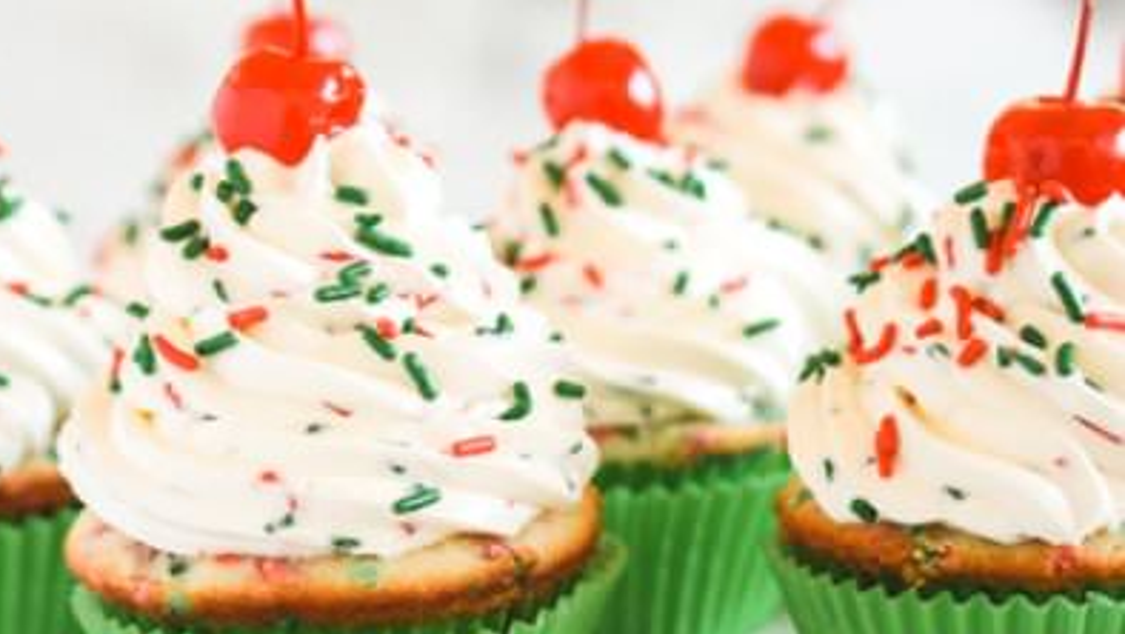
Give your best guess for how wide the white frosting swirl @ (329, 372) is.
About 6.5 cm
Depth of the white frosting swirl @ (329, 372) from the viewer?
About 49.8 cm
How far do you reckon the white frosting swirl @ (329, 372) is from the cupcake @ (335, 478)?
About 1.4 cm
